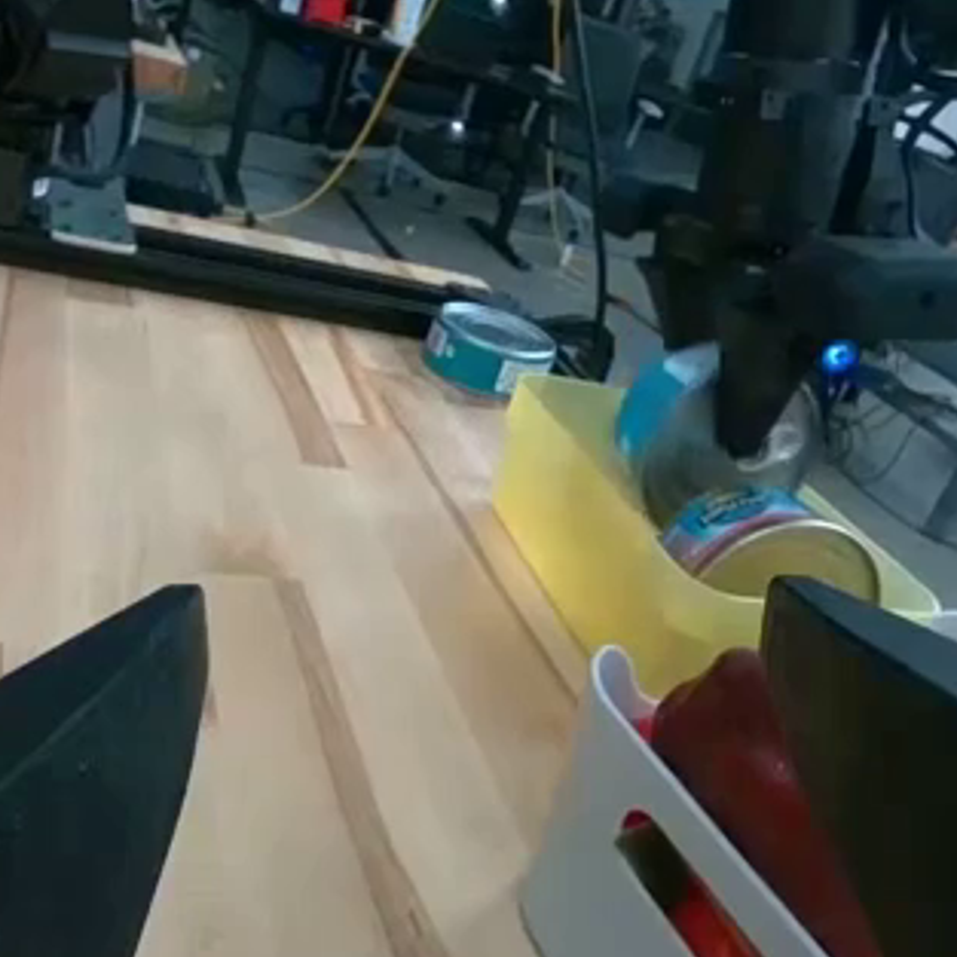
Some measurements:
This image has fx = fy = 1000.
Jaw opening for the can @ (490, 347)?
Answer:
79 millimetres
